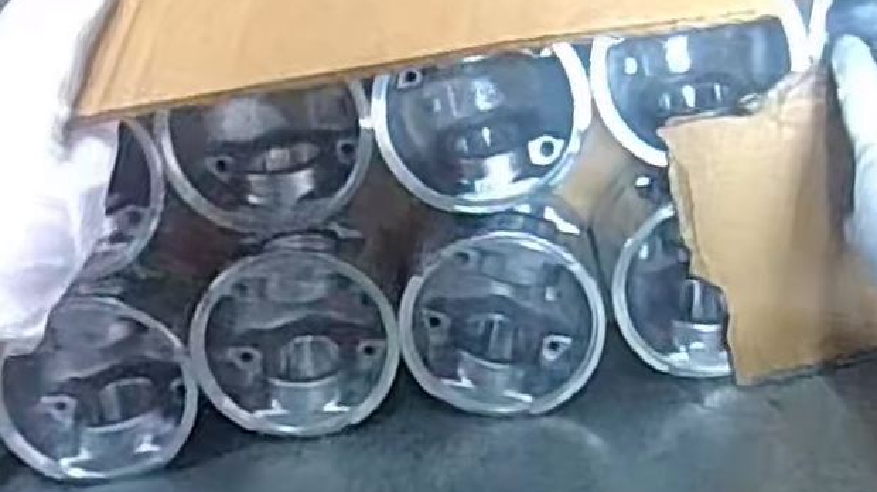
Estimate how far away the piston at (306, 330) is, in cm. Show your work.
Endpoints: (187, 346), (399, 346)
Real span ≈ 12.4 cm
Apparent span = 399 − 187 = 212 px
Focal length ≈ 1040 px
Depth = focal length × real span / apparent span = 1040 × 12.4 / 212 = 60.8 cm
